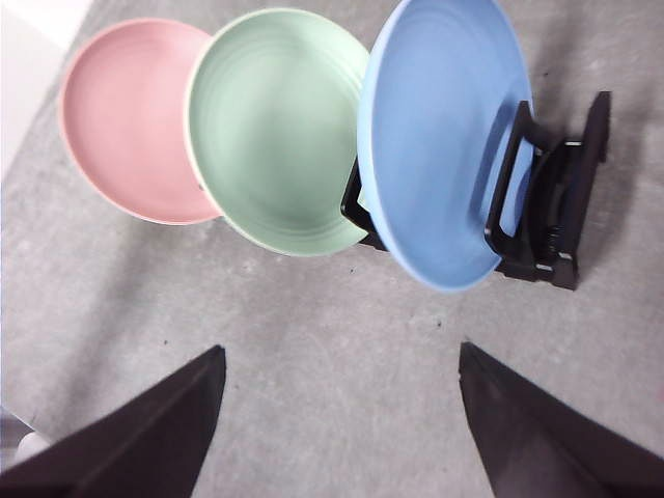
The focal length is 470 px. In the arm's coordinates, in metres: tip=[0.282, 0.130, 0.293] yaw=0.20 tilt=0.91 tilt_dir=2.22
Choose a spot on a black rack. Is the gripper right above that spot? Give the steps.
Black rack: at (541, 253)
Spot straight below the gripper: (520, 425)
Gap right in the image ≈ 0.036 m
Gap up in the image ≈ 0.117 m
Image right, in the arm's axes = (cos(yaw), sin(yaw)) = (cos(0.20), sin(0.20)) = (0.980, 0.199)
Image up, in the arm's axes = (-sin(yaw), cos(yaw)) = (-0.199, 0.980)
Move = gap right × image right + gap up × image up = 0.036 × (0.980, 0.199) + 0.117 × (-0.199, 0.980) = (0.012, 0.122) m
Target = tip + move = (0.282, 0.130) + (0.012, 0.122) = (0.294, 0.252) m
Distance to move = √(0.012² + 0.122²) = 0.123 m
Lined up (within 0.02 m)? 0.123 ≥ 0.02, so no
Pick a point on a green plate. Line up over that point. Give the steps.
Green plate: at (271, 123)
Spot straight below the gripper: (520, 425)
Gap right in the image ≈ -0.143 m
Gap up in the image ≈ 0.231 m
Image right, in the arm's axes = (cos(yaw), sin(yaw)) = (cos(0.20), sin(0.20)) = (0.980, 0.199)
Image up, in the arm's axes = (-sin(yaw), cos(yaw)) = (-0.199, 0.980)
Move = gap right × image right + gap up × image up = -0.143 × (0.980, 0.199) + 0.231 × (-0.199, 0.980) = (-0.186, 0.198) m
Target = tip + move = (0.282, 0.130) + (-0.186, 0.198) = (0.096, 0.328) m
Distance to move = √((-0.186)² + 0.198²) = 0.272 m
Already lined up (within 0.02 m)? 0.272 ≥ 0.02, so no
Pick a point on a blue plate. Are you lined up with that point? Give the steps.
Blue plate: at (446, 80)
Spot straight below the gripper: (520, 425)
Gap right in the image ≈ 0.004 m
Gap up in the image ≈ 0.216 m
Image right, in the arm's axes = (cos(yaw), sin(yaw)) = (cos(0.20), sin(0.20)) = (0.980, 0.199)
Image up, in the arm's axes = (-sin(yaw), cos(yaw)) = (-0.199, 0.980)
Move = gap right × image right + gap up × image up = 0.004 × (0.980, 0.199) + 0.216 × (-0.199, 0.980) = (-0.039, 0.212) m
Target = tip + move = (0.282, 0.130) + (-0.039, 0.212) = (0.243, 0.342) m
Distance to move = √((-0.039)² + 0.212²) = 0.216 m
Lined up (within 0.02 m)? 0.216 ≥ 0.02, so no
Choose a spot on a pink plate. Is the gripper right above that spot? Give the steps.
Pink plate: at (126, 80)
Spot straight below the gripper: (520, 425)
Gap right in the image ≈ -0.300 m
Gap up in the image ≈ 0.319 m
Image right, in the arm's axes = (cos(yaw), sin(yaw)) = (cos(0.20), sin(0.20)) = (0.980, 0.199)
Image up, in the arm's axes = (-sin(yaw), cos(yaw)) = (-0.199, 0.980)
Move = gap right × image right + gap up × image up = -0.300 × (0.980, 0.199) + 0.319 × (-0.199, 0.980) = (-0.357, 0.253) m
Target = tip + move = (0.282, 0.130) + (-0.357, 0.253) = (-0.075, 0.383) m
Distance to move = √((-0.357)² + 0.253²) = 0.438 m
Lined up (within 0.02 m)? 0.438 ≥ 0.02, so no
